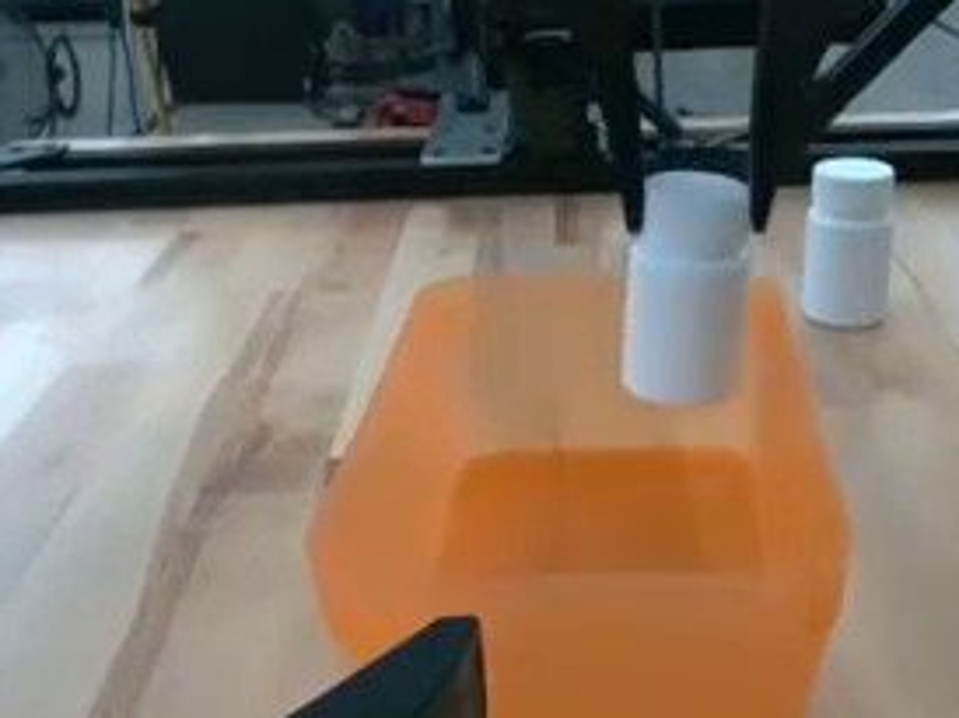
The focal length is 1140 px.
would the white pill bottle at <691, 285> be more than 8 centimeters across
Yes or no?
No.
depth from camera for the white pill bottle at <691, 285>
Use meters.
Approx. 0.364 meters.
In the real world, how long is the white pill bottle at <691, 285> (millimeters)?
Approx. 74 millimeters.
